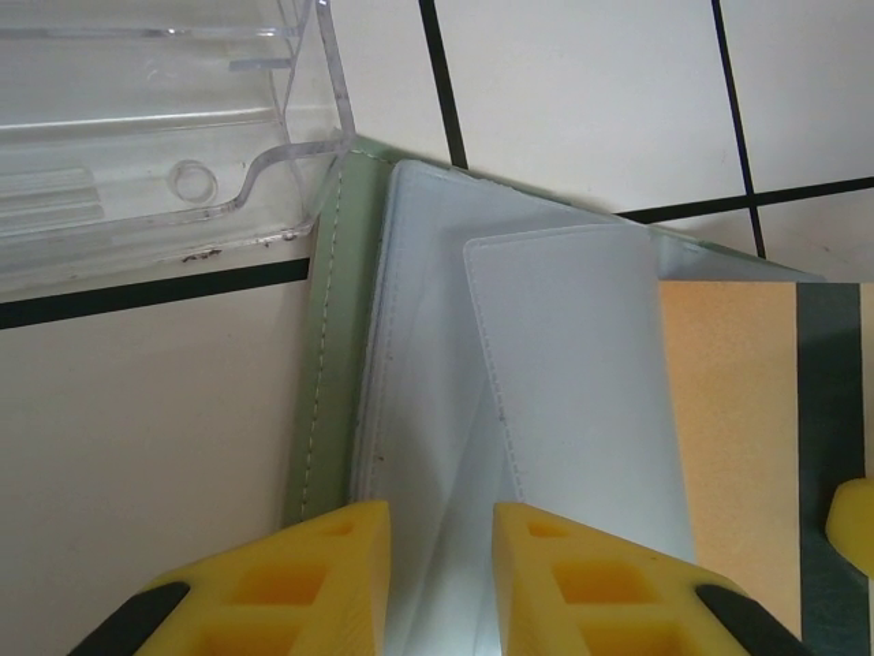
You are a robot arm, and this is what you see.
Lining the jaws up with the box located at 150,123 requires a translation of 5.0 cm left and 6.3 cm up.
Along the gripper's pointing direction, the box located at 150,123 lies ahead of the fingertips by 2.8 cm.
